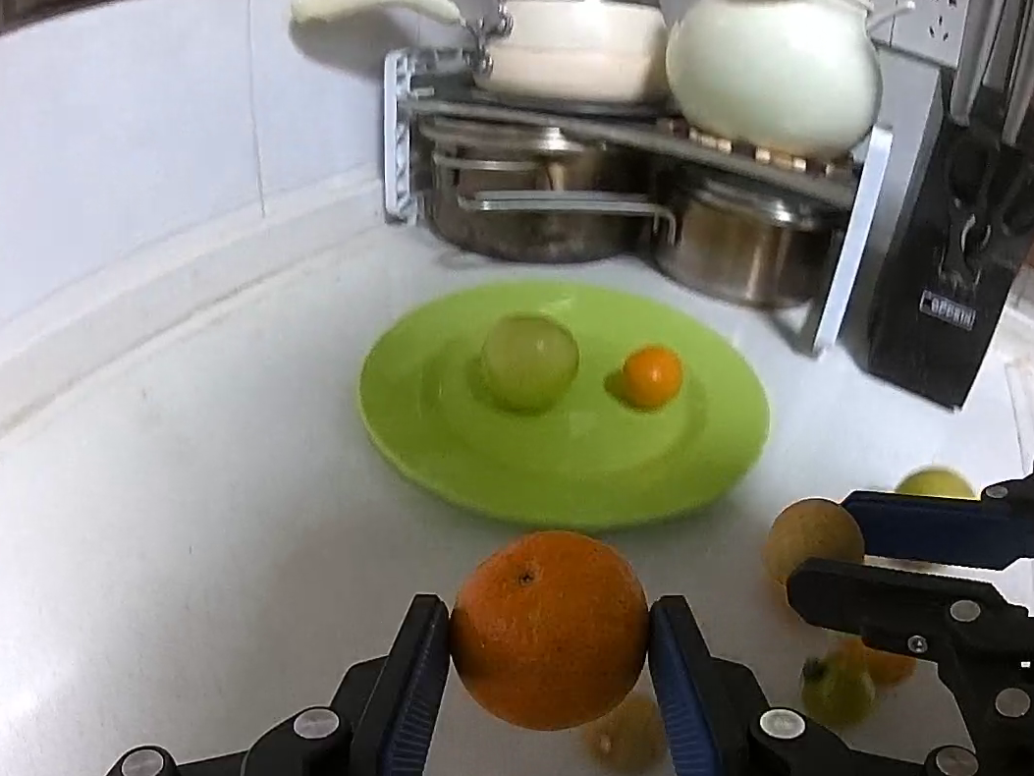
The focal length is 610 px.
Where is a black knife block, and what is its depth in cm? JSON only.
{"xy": [953, 262], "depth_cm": 32.0}
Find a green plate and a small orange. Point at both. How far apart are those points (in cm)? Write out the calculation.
Green plate: at (458, 439), depth: about 29.4 cm
Small orange: at (651, 378), depth: about 31.0 cm
Difference across the image: about 10.3 cm
Depth difference = 31.0 - 29.4 = 1.6 cm
Distance = sqrt(difference across the image^2 + depth difference^2) = sqrt(10.3^2 + 1.6^2) = 10.4 cm
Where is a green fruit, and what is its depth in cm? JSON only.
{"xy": [528, 360], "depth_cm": 29.2}
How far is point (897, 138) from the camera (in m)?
0.429
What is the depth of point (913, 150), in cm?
42.7
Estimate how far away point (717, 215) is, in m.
0.410
